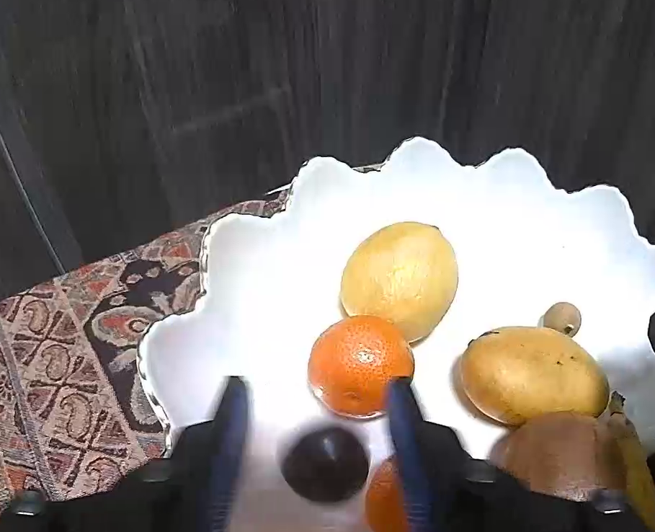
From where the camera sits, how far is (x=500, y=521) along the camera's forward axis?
60 millimetres

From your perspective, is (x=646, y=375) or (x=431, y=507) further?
(x=646, y=375)

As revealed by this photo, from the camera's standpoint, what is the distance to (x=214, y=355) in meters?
0.17

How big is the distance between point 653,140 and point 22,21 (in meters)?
0.48

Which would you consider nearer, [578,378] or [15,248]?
[578,378]

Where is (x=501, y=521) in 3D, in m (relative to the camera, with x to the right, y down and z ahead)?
(0.029, 0.042, 0.060)

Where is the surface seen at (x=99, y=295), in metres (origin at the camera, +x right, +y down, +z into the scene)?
(-0.140, 0.018, 0.246)

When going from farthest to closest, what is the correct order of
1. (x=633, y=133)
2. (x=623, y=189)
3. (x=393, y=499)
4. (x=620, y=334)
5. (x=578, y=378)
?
(x=623, y=189) > (x=633, y=133) > (x=620, y=334) > (x=578, y=378) > (x=393, y=499)

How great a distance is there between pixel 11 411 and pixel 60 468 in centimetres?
4.9

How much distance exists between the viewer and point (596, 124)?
1.092 feet

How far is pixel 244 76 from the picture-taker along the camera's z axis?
32.7 centimetres

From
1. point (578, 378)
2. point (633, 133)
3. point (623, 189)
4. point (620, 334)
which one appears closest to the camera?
point (578, 378)

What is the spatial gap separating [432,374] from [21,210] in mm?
307

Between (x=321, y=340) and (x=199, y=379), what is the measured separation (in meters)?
0.05

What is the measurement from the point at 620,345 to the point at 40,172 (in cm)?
39.6

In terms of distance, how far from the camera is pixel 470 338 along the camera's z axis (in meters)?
0.22

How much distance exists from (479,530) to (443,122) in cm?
50.7

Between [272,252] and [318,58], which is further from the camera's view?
[318,58]

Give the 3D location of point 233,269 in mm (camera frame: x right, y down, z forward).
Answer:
(-41, 1, 189)

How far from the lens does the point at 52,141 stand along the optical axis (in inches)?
10.39

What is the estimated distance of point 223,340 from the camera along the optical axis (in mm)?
177

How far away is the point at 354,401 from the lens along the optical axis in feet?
0.58

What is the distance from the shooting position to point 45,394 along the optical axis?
0.649 ft
